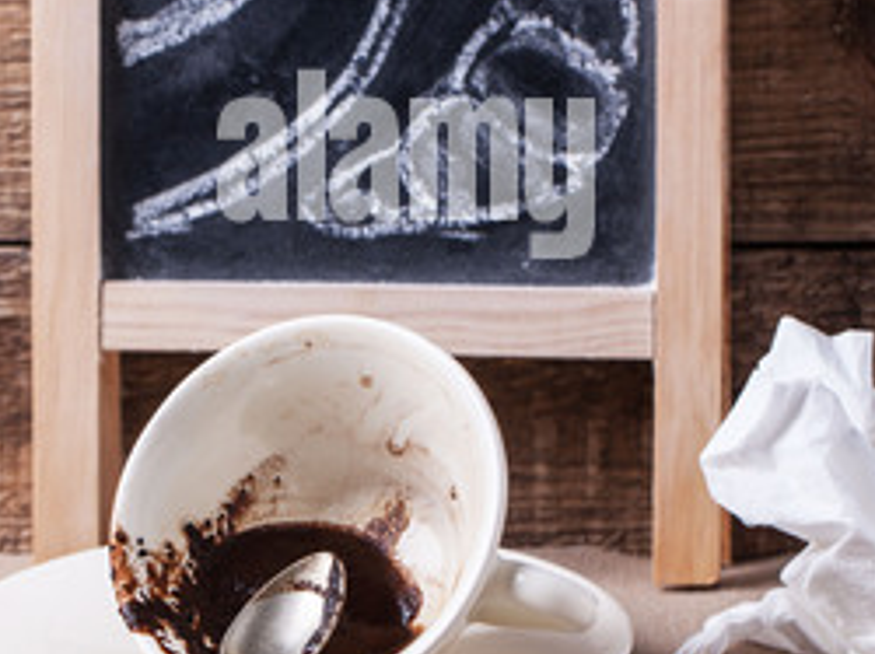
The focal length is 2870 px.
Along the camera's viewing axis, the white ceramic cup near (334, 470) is 0.680 m out.
